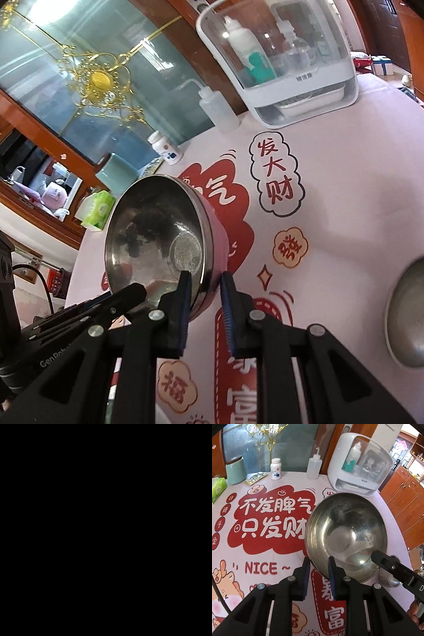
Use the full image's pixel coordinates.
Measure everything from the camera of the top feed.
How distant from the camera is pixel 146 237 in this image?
0.184 metres

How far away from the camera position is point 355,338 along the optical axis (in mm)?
141

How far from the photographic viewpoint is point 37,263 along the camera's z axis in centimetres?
118.1

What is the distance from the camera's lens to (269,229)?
282mm

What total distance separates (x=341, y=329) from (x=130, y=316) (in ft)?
0.714

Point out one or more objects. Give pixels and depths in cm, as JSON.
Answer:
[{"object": "pink outer wall", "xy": [216, 241], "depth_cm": 11.6}]

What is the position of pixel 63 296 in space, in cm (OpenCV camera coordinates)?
(-116.9, 64.8, 113.7)

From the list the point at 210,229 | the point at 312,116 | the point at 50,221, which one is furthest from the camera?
the point at 50,221

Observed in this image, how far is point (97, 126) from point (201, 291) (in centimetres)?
69.9

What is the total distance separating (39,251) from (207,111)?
1781mm

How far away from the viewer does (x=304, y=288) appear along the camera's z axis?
21.0 cm

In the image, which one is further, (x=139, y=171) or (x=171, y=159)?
(x=139, y=171)

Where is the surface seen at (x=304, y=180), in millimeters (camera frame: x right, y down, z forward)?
(146, -51, 290)

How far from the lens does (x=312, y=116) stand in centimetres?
34.8

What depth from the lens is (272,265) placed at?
250 millimetres

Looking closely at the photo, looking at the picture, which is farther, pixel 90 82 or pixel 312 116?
pixel 90 82

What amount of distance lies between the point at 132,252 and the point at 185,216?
6.9 cm

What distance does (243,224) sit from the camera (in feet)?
1.024
